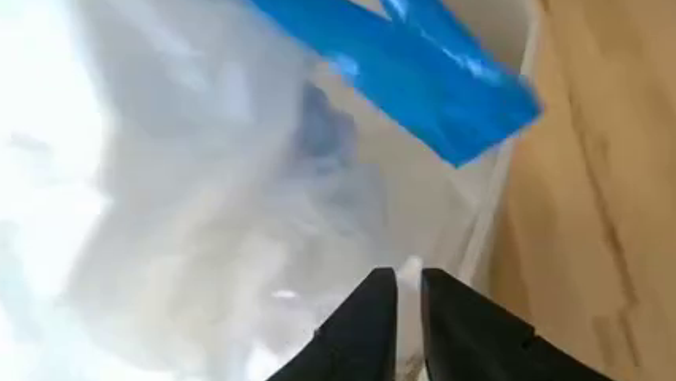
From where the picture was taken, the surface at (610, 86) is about 20.1 inches away.
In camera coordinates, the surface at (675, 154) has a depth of 18.3 inches.
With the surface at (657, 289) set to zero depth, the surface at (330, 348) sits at -13.7 inches.
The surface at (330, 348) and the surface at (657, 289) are 17.5 inches apart.
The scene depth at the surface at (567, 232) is 18.0 inches.
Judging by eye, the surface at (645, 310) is 16.3 inches from the camera.
